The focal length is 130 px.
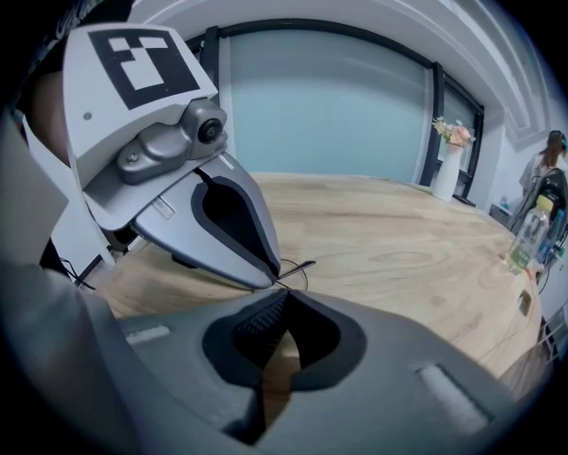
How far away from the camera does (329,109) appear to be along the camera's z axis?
0.71 m

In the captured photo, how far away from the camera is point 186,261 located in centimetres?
8.1

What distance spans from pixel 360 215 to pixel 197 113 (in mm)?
283

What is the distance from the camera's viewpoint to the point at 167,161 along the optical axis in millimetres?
67

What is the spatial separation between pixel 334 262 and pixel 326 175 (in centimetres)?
51.2

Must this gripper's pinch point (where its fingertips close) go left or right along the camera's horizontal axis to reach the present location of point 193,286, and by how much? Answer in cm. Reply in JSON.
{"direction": "left", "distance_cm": 9.1}

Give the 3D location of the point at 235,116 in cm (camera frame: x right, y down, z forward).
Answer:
(-34.8, -74.0, 75.1)

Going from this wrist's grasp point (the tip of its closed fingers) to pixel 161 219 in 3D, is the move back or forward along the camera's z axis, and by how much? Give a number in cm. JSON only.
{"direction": "back", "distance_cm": 3.5}

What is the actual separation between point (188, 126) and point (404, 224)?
1.134 feet

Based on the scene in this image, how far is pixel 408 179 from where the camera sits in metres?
0.91

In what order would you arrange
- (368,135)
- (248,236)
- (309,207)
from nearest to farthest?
(248,236) < (309,207) < (368,135)

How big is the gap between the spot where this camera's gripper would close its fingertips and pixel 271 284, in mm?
15

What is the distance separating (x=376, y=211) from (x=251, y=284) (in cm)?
29.1

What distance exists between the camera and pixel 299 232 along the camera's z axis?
0.667ft

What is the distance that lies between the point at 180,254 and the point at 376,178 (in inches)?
31.19

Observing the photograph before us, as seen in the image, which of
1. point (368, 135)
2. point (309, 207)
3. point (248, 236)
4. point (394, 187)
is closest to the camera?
point (248, 236)

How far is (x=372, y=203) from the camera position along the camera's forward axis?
29.9 cm

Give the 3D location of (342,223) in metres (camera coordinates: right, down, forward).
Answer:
(0.097, -0.001, 0.224)

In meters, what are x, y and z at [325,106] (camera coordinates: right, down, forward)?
(0.257, -0.774, 0.698)

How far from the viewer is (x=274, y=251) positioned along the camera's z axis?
12.9cm

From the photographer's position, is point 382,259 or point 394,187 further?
point 394,187

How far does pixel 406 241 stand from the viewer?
0.18 metres

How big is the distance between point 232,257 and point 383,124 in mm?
1225

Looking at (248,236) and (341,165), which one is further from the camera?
(341,165)

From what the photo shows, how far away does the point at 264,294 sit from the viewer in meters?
0.08

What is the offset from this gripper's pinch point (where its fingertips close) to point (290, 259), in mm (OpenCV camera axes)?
(12, -11, 51)

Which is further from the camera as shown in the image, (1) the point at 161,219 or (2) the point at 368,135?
(2) the point at 368,135
